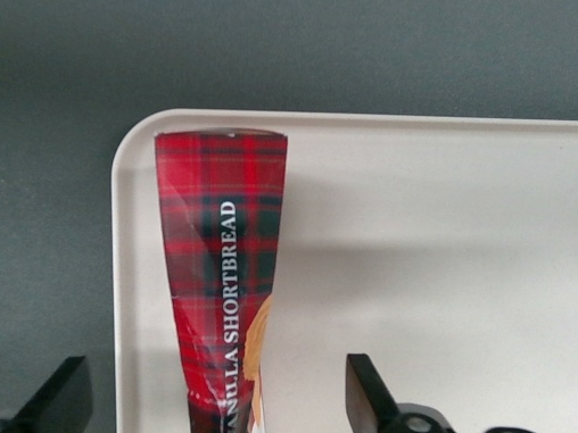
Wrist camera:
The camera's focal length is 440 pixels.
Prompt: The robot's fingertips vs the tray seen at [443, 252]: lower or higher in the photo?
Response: lower

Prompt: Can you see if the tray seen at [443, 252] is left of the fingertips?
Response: no

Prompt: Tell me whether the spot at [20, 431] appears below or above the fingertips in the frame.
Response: below

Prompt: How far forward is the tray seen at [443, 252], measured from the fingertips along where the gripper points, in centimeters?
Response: ~9.4 cm

